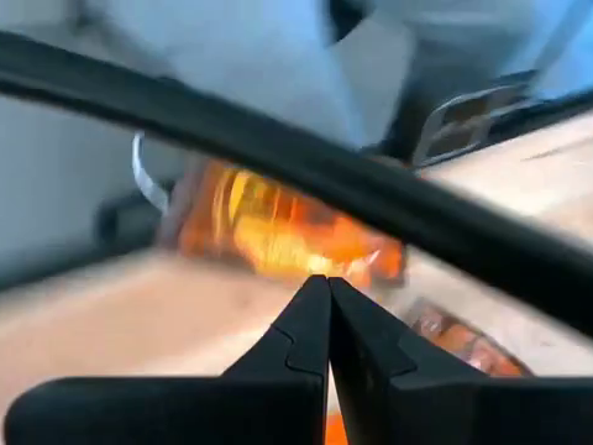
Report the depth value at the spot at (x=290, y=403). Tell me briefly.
The depth is 3.5 cm.

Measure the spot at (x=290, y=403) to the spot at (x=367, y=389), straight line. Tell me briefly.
3.7 cm

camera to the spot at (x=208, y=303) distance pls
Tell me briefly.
The camera is 19.0 cm from the spot at (x=208, y=303).

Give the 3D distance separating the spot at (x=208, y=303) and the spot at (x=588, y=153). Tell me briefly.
I'd say 25.8 cm.

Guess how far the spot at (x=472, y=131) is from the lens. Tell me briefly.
That's 22.5 cm.

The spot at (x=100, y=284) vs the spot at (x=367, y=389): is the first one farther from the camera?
Yes

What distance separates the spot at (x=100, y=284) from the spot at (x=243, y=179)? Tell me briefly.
About 8.9 cm, straight-line.

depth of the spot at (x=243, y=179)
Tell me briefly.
It's roughly 21.9 cm from the lens.

